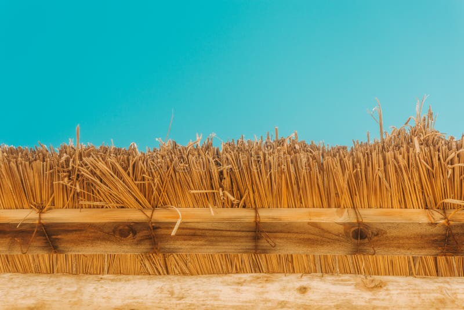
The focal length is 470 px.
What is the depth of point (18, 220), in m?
0.915
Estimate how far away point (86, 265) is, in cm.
95.3
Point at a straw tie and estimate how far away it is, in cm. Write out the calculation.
Position in the image: (37, 226)
Opposite edges: (26, 253), (52, 196)
Apparent span = √((52 − 26)² + (253 − 196)²) = 63 px
Actual span ≈ 12.0 cm
Distance = focal length × actual span ÷ apparent span = 470 × 12.0 ÷ 63 = 89.5 cm
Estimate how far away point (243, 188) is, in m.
0.857
